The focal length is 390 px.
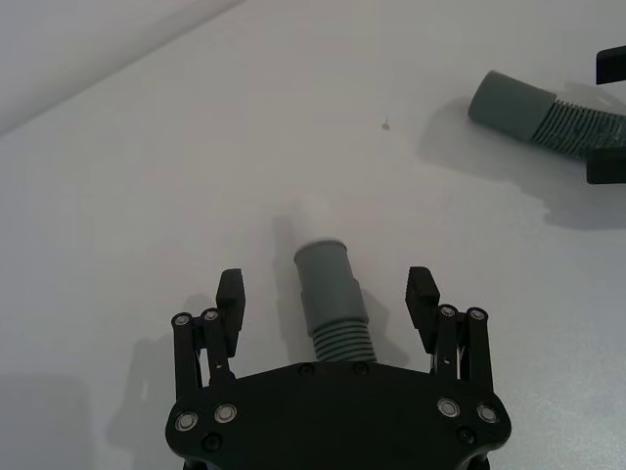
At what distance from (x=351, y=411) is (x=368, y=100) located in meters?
0.198

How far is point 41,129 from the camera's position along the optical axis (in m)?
0.231

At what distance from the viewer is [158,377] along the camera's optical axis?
169 millimetres

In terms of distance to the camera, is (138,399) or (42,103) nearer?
(138,399)

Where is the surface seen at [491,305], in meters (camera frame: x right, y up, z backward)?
(0.085, -0.033, -0.182)

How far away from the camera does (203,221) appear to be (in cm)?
20.5

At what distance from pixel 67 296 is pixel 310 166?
0.138m

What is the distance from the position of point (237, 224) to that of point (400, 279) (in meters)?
0.089

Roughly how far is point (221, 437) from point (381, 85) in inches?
8.95

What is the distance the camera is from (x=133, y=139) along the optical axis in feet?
0.748

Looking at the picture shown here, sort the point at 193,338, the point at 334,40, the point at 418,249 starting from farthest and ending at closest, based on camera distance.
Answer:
the point at 334,40 > the point at 418,249 > the point at 193,338

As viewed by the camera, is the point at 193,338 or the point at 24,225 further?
the point at 24,225

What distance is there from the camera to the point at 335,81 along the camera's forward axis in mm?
250

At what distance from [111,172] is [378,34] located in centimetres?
20.8

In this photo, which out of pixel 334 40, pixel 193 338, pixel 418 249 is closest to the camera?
pixel 193 338

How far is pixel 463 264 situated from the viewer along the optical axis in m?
0.193

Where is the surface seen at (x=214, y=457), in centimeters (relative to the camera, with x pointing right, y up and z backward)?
(-2.3, -5.1, -8.8)

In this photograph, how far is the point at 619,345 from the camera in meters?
0.178

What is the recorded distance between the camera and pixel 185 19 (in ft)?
0.917

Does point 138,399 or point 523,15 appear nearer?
point 138,399

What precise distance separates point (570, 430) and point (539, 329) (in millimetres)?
42

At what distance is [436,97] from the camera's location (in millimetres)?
253

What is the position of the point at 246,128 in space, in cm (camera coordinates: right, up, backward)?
(-3.9, 6.4, -22.9)
